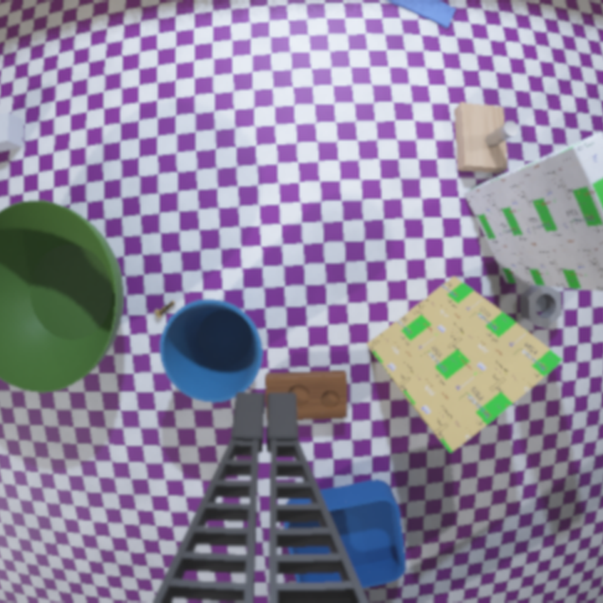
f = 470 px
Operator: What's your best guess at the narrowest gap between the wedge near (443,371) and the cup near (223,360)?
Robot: 0.104 m
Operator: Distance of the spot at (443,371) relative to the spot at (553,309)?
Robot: 0.157 m
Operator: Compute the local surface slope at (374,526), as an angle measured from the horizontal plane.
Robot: 0°
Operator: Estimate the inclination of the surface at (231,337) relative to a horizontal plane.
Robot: 0°
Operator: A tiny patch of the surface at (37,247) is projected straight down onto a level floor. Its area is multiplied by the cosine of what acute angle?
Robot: 50°
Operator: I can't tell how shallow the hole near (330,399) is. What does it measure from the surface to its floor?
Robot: 0.005 m
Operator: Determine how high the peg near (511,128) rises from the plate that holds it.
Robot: 0.046 m
